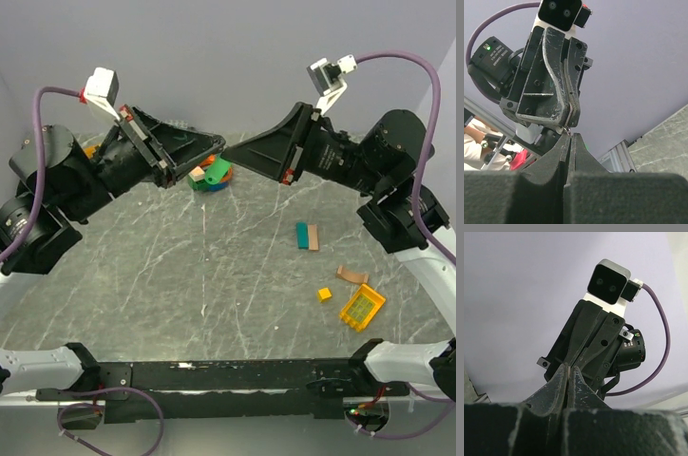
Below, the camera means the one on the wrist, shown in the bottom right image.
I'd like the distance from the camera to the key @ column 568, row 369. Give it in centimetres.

13.5

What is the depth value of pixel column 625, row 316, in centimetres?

76.6

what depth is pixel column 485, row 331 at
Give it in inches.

31.2

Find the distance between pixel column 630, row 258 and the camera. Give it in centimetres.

71.3

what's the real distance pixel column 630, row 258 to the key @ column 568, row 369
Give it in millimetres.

691

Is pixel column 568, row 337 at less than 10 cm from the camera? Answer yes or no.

No.

